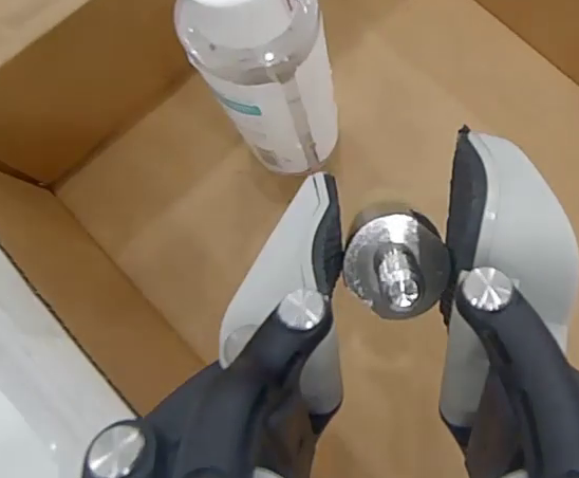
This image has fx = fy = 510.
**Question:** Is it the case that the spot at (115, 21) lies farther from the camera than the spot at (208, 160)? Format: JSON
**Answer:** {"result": false}

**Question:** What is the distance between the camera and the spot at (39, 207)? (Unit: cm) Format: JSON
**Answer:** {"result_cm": 21}

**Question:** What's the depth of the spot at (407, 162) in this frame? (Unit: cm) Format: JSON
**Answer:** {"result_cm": 22}

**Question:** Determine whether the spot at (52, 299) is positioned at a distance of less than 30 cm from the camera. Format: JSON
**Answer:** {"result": true}

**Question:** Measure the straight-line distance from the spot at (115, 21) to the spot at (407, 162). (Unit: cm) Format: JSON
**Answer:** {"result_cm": 12}

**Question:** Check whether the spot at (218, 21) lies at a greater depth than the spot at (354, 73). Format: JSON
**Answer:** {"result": false}

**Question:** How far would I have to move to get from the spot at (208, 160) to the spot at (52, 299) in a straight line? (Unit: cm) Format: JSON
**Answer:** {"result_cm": 9}

